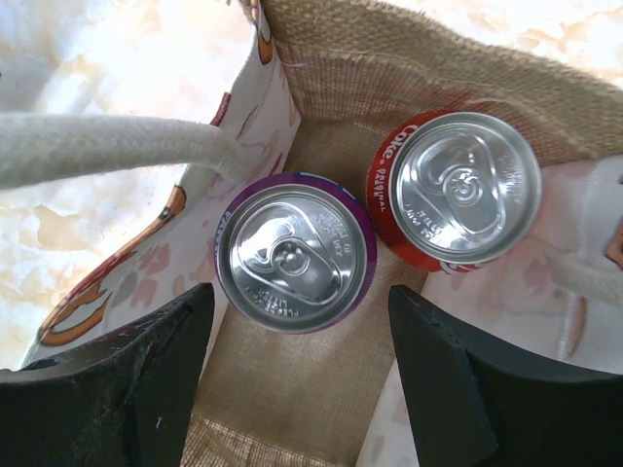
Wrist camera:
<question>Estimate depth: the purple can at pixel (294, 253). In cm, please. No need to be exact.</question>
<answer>14 centimetres</answer>
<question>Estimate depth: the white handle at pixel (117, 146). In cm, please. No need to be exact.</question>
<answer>6 centimetres</answer>
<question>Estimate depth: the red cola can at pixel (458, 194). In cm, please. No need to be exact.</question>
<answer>13 centimetres</answer>
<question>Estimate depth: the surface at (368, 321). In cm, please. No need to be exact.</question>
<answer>25 centimetres</answer>
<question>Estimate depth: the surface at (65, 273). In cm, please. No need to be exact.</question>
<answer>25 centimetres</answer>
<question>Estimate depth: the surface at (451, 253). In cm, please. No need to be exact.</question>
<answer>14 centimetres</answer>
